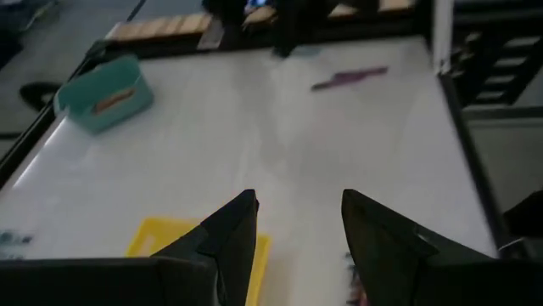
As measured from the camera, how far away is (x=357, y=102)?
17.96 inches

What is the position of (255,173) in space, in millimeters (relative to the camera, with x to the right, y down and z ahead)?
(-27, 26, 404)

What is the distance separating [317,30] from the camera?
55.3 cm

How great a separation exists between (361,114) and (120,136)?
1.407ft

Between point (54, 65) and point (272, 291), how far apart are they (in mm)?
2832

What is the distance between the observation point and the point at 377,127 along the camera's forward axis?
1.381ft

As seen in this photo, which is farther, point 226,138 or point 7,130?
point 7,130

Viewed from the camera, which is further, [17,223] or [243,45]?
[243,45]

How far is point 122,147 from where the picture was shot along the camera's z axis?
48.3 centimetres

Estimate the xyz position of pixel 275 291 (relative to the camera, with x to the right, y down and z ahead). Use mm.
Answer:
(1, 148, 298)

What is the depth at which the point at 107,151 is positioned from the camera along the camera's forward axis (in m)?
0.483

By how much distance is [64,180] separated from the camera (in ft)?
1.489

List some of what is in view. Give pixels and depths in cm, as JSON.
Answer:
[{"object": "teal tray", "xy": [104, 92], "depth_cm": 53.3}, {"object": "yellow tray", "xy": [161, 238], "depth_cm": 33.2}]

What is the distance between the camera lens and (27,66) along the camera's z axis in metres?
2.335

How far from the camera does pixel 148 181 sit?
16.82 inches

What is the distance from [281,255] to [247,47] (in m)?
0.429

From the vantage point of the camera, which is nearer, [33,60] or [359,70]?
[359,70]

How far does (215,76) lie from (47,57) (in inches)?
105.82
